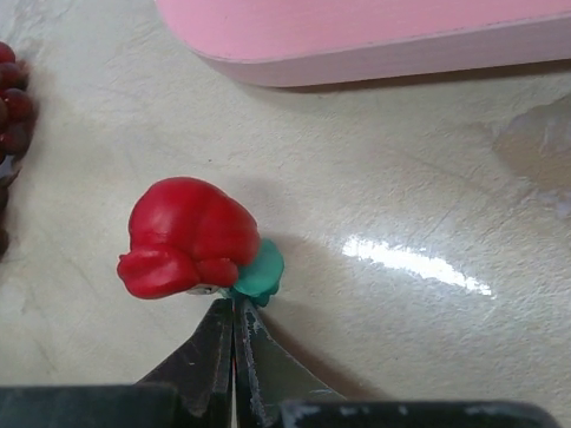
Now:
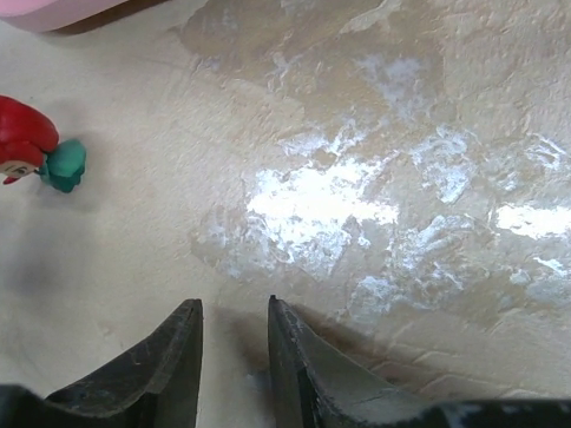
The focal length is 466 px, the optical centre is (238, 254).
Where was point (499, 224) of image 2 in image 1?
out of view
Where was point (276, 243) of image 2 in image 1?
out of view
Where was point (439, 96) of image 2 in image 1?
out of view
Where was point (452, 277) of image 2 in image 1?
out of view
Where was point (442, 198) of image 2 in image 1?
out of view
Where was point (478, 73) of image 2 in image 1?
out of view
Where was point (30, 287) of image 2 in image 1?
hidden
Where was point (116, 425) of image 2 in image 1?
on the gripper
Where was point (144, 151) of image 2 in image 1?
[392, 301]
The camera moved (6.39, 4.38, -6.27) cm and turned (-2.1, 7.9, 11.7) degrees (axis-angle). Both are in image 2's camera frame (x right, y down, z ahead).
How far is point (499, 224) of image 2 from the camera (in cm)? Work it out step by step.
In image 1: out of view, so can't triangulate
Estimated depth ~ 12.0 cm
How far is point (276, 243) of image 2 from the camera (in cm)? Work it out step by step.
In image 1: out of view, so can't triangulate
Estimated depth ~ 15.5 cm
